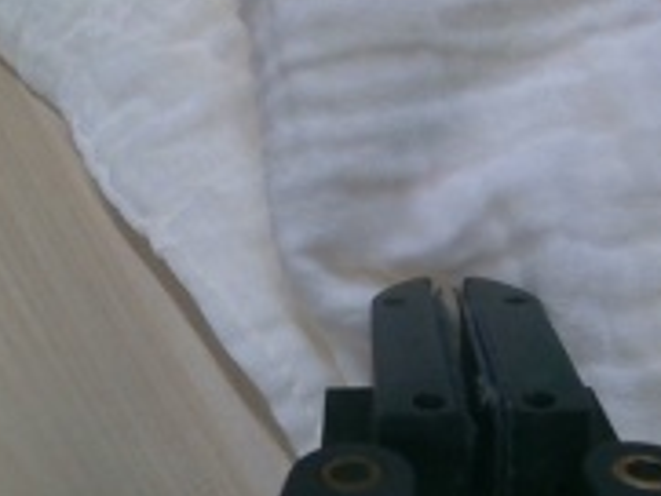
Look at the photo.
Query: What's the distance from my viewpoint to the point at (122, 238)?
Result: I'd say 14.5 centimeters.
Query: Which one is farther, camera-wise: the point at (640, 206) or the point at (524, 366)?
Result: the point at (640, 206)
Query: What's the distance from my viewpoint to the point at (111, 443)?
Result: It's about 12.5 centimeters away.
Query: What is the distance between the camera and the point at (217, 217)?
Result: It's about 13.1 centimeters away.
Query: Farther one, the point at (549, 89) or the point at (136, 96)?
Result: The point at (136, 96).
